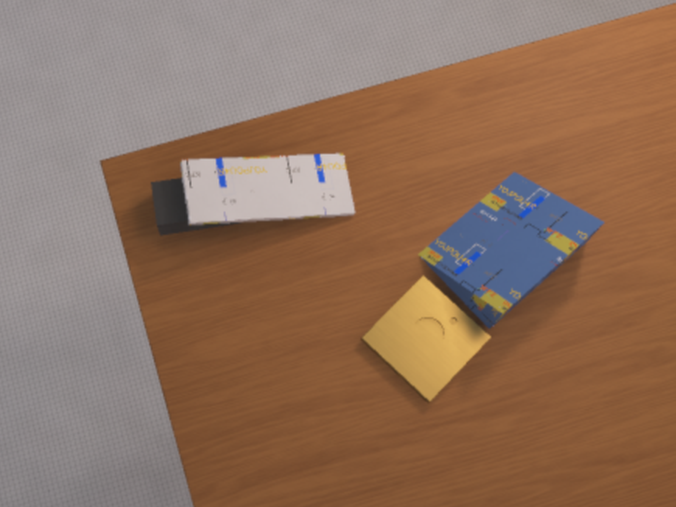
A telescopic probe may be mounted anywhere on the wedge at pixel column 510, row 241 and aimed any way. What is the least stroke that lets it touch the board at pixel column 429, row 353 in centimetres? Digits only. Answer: 0.9
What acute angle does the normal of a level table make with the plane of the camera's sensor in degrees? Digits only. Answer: 71
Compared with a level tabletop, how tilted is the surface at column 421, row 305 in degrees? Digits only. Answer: 0
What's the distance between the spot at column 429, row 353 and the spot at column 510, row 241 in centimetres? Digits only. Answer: 14.9
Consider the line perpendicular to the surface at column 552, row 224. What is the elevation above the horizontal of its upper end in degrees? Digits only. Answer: 60
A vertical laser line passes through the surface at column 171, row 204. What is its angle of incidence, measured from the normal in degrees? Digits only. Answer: 0
